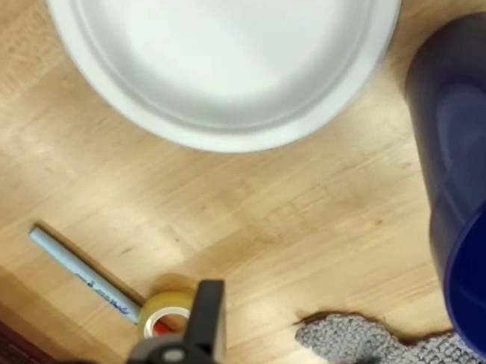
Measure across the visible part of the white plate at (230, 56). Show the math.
Actual size ≈ 13.9 cm
Edge pixels: (75, 62), (378, 62)
Size in pixels = 378 - 75 = 303 px
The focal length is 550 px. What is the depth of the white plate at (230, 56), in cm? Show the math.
Depth = focal length · actual size / size in pixels = 550 · 13.9 / 303 = 25.2 cm
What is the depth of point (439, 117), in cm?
19.9
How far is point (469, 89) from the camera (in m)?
0.189
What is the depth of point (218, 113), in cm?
27.0
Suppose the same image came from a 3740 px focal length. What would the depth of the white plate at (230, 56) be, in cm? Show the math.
Depth = focal length · actual size / size in pixels = 3740 · 13.9 / 303 = 171.6 cm
